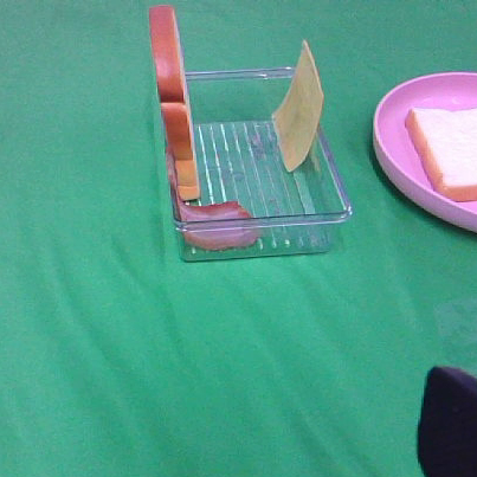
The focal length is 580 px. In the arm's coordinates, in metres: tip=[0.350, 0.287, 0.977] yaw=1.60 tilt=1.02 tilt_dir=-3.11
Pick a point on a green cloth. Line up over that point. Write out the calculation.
Green cloth: at (161, 411)
Where the gripper would land: below the image
Offset right in the image ≈ -0.009 m
Offset up in the image ≈ 0.105 m
Image right, in the arm's axes = (cos(yaw), sin(yaw)) = (cos(1.60), sin(1.60)) = (-0.029, 1.000)
Image up, in the arm's axes = (-sin(yaw), cos(yaw)) = (-1.000, -0.029)
Move = offset right · image right + offset up · image up = -0.009 · (-0.029, 1.000) + 0.105 · (-1.000, -0.029) = (-0.105, -0.012) m
New position = tip + move = (0.350, 0.287) + (-0.105, -0.012) = (0.245, 0.275) m
Distance to move = √((-0.105)² + (-0.012)²) = 0.106 m
Lined up before the move (within 0.02 m)? 0.106 ≥ 0.02, so no
